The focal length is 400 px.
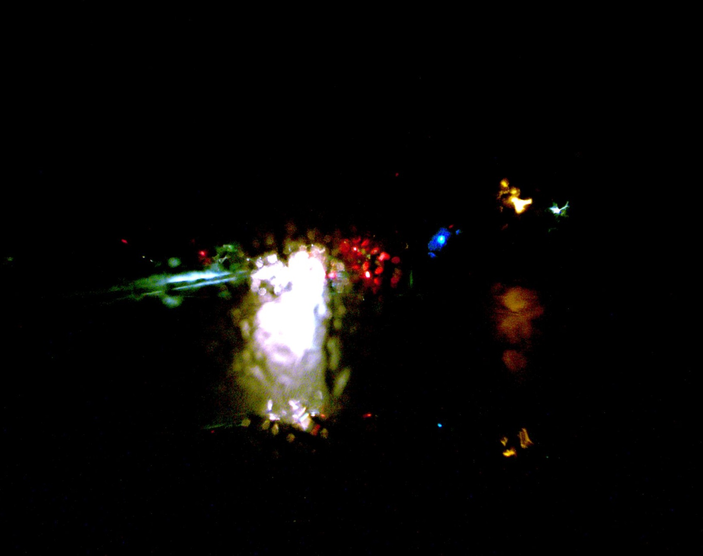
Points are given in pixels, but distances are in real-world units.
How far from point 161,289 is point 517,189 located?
18.4m

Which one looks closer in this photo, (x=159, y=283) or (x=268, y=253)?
(x=159, y=283)

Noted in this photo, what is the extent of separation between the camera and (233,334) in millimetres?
7939

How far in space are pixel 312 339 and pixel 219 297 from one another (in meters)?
8.69

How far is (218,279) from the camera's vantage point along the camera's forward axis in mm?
26501

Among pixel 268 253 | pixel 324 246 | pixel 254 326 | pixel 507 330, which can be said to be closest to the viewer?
pixel 507 330

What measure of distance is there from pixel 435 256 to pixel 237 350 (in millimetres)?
42998

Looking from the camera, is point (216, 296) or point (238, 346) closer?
point (238, 346)

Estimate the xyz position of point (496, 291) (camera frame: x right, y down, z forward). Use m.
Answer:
(6.11, 0.55, 17.38)

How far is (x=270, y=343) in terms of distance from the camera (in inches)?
291

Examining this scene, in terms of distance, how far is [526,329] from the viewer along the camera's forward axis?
825 cm

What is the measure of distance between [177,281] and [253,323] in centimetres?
1278

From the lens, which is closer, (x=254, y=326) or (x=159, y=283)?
(x=254, y=326)

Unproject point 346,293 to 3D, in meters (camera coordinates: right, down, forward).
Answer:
(-0.19, 0.47, 12.48)

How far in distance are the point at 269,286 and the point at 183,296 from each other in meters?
5.86

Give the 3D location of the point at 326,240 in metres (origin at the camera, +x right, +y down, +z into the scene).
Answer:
(-0.80, -1.15, 12.43)

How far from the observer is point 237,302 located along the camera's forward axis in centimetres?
1385

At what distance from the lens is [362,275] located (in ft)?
41.1

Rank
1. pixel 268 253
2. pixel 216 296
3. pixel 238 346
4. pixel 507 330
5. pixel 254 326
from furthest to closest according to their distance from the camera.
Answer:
pixel 268 253, pixel 216 296, pixel 254 326, pixel 507 330, pixel 238 346

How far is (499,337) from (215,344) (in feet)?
16.6

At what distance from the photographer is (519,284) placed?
2143cm

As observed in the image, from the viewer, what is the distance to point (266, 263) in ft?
69.7

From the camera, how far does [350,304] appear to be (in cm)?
1253
